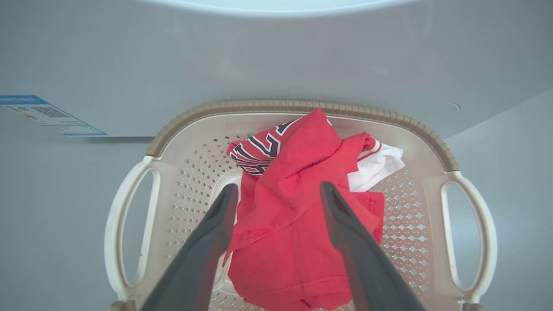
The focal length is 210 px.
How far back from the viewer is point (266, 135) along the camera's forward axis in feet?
0.630

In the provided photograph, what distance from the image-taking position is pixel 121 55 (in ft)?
0.462

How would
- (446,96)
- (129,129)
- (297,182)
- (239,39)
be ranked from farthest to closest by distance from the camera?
(129,129) > (446,96) > (297,182) > (239,39)

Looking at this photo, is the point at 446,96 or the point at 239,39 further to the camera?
the point at 446,96

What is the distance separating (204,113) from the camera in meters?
0.187

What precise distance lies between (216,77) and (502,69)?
0.235 m

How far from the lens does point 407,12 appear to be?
0.114 metres

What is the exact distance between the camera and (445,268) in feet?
0.590

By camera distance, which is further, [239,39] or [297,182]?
[297,182]

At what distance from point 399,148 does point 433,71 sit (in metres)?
0.078

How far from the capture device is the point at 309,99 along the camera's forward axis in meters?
0.201

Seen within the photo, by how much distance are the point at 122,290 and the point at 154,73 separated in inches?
6.27

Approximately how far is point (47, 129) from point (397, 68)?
0.479 metres

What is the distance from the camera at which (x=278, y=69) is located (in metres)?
0.161

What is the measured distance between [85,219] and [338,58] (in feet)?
1.232

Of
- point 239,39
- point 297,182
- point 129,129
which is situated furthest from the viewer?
point 129,129

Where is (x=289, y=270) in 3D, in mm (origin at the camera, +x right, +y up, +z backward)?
(12, -104, -190)

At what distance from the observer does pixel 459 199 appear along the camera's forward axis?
32.5cm

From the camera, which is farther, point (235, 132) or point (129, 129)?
point (129, 129)

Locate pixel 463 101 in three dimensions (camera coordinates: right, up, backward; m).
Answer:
(0.195, 0.057, -0.212)

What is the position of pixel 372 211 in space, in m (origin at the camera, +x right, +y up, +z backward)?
(0.106, -0.062, -0.233)

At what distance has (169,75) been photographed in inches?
6.50

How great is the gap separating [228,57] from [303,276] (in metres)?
0.192
